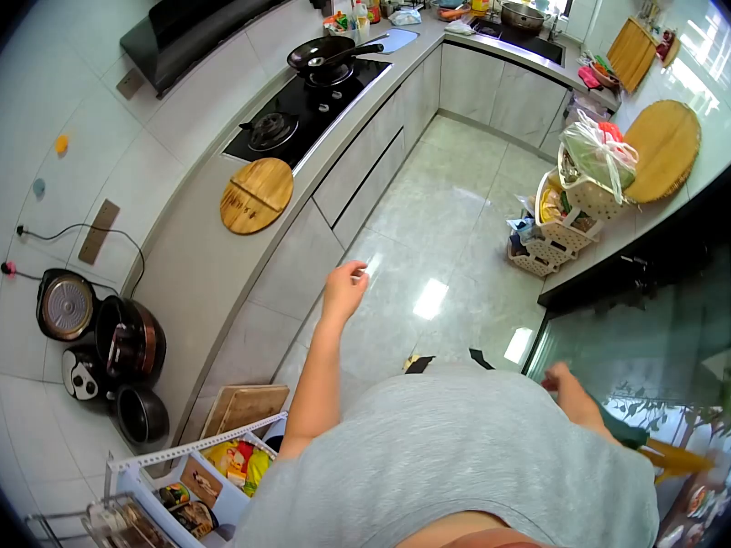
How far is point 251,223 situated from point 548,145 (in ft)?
5.979

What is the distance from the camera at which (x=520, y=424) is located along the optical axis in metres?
0.210

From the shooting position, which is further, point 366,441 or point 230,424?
point 230,424

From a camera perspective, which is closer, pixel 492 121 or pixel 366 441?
pixel 366 441

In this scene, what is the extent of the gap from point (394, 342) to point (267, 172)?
1016 mm

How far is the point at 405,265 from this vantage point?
5.111ft

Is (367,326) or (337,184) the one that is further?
(367,326)

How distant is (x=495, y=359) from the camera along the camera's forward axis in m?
1.405

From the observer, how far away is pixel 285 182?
0.893 metres

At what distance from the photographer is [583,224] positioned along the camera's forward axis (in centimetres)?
95.5

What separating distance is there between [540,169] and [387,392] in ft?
6.436

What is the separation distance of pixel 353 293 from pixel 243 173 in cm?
72.2

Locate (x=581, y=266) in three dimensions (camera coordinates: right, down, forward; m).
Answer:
(1.034, -0.035, 1.050)

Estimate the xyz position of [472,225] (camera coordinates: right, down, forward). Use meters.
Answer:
(0.636, -0.291, 1.575)

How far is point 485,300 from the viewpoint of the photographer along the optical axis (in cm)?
142.5

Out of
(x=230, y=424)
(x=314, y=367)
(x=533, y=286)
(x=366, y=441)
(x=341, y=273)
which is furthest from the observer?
(x=533, y=286)

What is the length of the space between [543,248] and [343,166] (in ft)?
3.260

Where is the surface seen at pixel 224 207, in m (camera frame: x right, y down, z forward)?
(-0.521, -0.242, 0.919)

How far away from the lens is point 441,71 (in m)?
1.432

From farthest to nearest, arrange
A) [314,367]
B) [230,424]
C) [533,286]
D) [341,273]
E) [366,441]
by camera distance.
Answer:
[533,286] → [230,424] → [341,273] → [314,367] → [366,441]

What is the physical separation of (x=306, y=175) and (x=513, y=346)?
10.908 ft

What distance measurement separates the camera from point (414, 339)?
1435 mm

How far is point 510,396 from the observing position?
0.828ft
